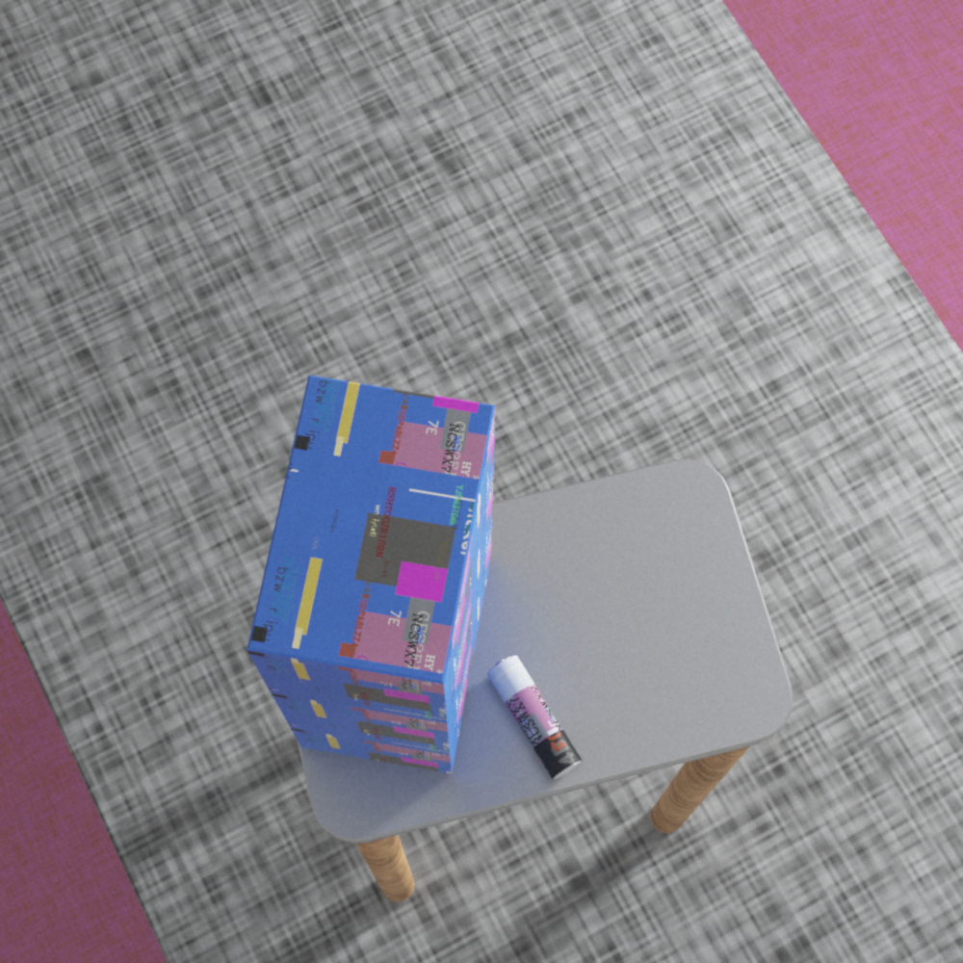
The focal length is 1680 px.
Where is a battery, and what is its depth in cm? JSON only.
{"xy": [533, 716], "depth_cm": 66.7}
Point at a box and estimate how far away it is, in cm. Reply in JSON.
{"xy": [377, 572], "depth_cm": 52.3}
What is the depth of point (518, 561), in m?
0.703
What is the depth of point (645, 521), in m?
0.709
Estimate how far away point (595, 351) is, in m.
1.072
